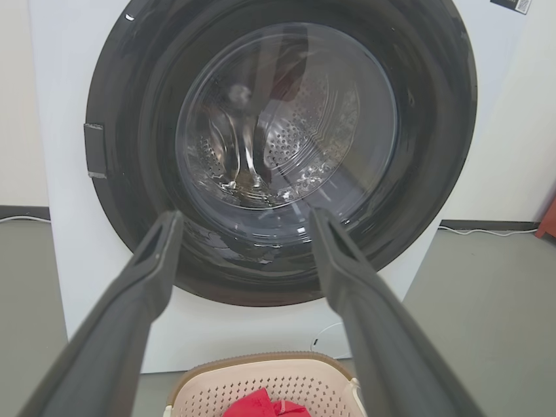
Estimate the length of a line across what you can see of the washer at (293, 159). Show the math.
Physical size ≈ 52.8 cm
Opposite edges: (45, 159), (464, 159)
Apparent size = 464 - 45 = 419 px
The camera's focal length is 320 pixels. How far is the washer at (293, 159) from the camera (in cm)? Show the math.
Depth = focal length · physical size / apparent size = 320 · 52.8 / 419 = 40.3 cm
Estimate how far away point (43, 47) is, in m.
0.32
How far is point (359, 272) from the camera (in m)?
0.07
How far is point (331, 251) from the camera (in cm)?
8.3
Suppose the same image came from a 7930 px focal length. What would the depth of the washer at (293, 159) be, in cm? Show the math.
Depth = focal length · physical size / apparent size = 7930 · 52.8 / 419 = 999.3 cm
